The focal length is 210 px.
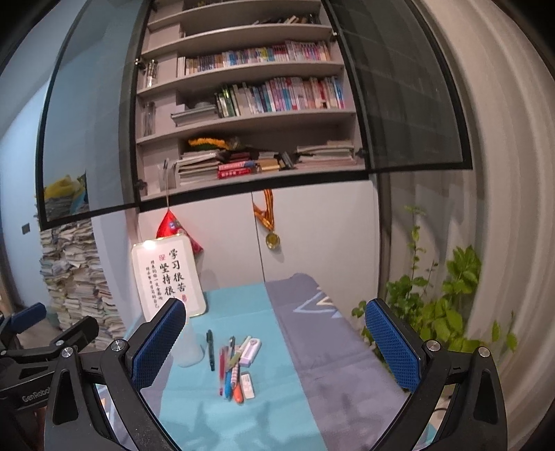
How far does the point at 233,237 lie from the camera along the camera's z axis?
852 mm

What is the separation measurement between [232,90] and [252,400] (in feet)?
3.79

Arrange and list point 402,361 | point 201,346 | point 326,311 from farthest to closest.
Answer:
1. point 326,311
2. point 201,346
3. point 402,361

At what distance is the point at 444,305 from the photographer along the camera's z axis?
47.0cm

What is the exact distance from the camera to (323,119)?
0.90m

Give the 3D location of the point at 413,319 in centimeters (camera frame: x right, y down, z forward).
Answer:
(43.2, 25.9, 53.3)

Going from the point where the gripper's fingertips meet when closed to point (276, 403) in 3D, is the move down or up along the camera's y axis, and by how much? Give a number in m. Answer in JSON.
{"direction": "down", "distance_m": 0.229}

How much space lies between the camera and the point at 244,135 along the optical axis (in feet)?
3.28

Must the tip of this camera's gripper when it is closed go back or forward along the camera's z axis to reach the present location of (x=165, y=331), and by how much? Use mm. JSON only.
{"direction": "back", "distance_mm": 48}

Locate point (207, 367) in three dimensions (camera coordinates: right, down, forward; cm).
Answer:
(-13.7, 26.3, 35.8)

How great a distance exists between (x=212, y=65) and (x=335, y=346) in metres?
1.28

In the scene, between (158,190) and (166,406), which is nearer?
(166,406)

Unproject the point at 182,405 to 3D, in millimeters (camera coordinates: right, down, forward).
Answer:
(-160, 289, 255)

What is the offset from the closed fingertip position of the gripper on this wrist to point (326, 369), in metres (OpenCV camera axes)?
(0.090, 0.204, 0.196)

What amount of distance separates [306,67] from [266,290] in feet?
3.31

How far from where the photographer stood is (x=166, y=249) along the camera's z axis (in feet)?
1.87

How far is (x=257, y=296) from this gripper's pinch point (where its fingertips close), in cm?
53.8

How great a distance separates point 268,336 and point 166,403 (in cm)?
27.1

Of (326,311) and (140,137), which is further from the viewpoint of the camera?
(140,137)

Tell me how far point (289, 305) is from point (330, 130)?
3.052ft

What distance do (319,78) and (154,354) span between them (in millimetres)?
1229

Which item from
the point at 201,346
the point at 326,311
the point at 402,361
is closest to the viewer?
the point at 402,361

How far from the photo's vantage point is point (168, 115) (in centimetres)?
79.2

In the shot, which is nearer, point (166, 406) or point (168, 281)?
point (166, 406)

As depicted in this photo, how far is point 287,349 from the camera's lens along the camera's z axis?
398mm

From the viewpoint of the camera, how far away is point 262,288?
0.70m

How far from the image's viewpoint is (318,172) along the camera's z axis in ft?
2.77
